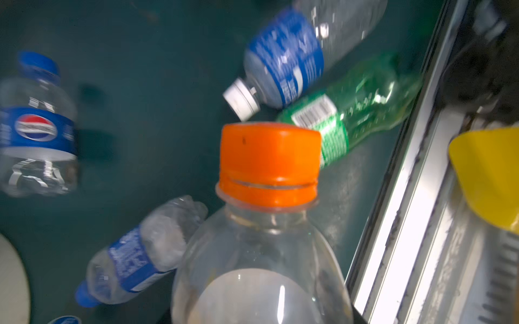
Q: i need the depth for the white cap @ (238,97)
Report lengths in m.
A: 0.156 meters from the camera.
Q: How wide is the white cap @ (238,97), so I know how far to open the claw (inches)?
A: It's about 0.8 inches across.
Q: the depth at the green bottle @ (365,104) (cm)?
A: Approximately 15.1 centimeters.
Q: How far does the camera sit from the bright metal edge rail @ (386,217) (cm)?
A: Roughly 17.3 centimeters from the viewpoint.
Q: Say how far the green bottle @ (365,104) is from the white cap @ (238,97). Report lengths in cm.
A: roughly 10.6 centimeters
